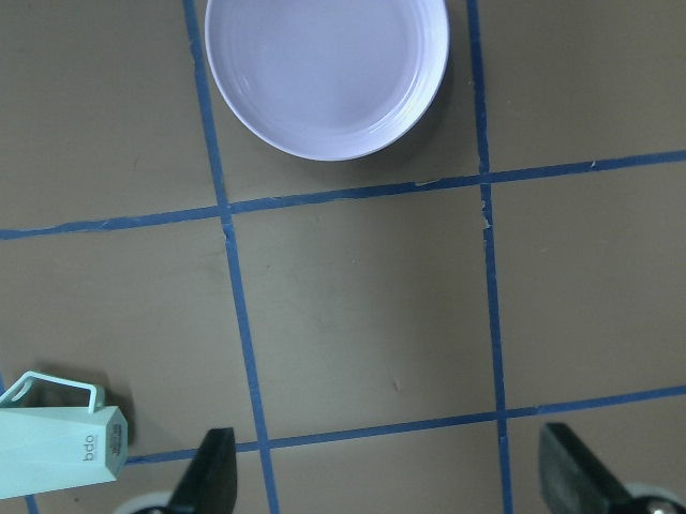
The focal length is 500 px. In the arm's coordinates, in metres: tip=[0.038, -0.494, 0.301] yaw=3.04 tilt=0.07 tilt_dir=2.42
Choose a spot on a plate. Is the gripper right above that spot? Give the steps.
Plate: at (329, 79)
Where the gripper would land: (341, 268)
Gap right in the picture ≈ -0.006 m
Gap up in the picture ≈ 0.170 m
Picture right, in the arm's axes = (cos(yaw), sin(yaw)) = (cos(3.04), sin(3.04)) = (-0.995, 0.101)
Picture up, in the arm's axes = (-sin(yaw), cos(yaw)) = (-0.101, -0.995)
Move = gap right · picture right + gap up · picture up = -0.006 · (-0.995, 0.101) + 0.170 · (-0.101, -0.995) = (-0.011, -0.170) m
Target = tip + move = (0.038, -0.494) + (-0.011, -0.170) = (0.027, -0.664) m
Length of the move = √((-0.011)² + (-0.170)²) = 0.170 m
Lined up (within 0.02 m)? 0.170 ≥ 0.02, so no
